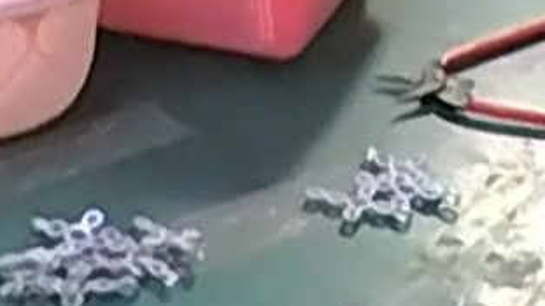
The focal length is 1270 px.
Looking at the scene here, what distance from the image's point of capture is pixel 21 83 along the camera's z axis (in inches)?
23.34

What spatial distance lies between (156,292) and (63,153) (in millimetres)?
130

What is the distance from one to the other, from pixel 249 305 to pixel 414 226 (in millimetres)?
90

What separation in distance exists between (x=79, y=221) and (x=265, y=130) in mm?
121

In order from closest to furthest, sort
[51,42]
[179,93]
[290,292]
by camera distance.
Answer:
[290,292], [51,42], [179,93]

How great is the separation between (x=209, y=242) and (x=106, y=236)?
0.043 m

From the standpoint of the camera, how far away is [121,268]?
0.521 metres

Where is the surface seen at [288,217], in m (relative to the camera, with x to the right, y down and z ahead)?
(0.007, 0.029, 0.562)

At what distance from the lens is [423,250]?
535 mm

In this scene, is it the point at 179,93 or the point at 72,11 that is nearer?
the point at 72,11

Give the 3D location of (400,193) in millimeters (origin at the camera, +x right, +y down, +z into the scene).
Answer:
(57, 18, 569)

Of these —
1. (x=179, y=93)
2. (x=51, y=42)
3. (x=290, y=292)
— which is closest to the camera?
(x=290, y=292)

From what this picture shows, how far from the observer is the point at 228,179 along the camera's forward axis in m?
0.591

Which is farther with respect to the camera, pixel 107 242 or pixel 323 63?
pixel 323 63

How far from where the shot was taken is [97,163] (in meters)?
0.611

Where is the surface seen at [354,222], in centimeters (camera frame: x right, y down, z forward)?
(3.6, 3.1, 55.8)

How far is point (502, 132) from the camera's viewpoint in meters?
0.634

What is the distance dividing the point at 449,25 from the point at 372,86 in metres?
0.161

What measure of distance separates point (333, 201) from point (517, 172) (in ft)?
0.297

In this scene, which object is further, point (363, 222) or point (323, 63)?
point (323, 63)

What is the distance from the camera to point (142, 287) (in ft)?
1.693

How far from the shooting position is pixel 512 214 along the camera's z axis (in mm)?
558

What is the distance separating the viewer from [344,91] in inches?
26.32
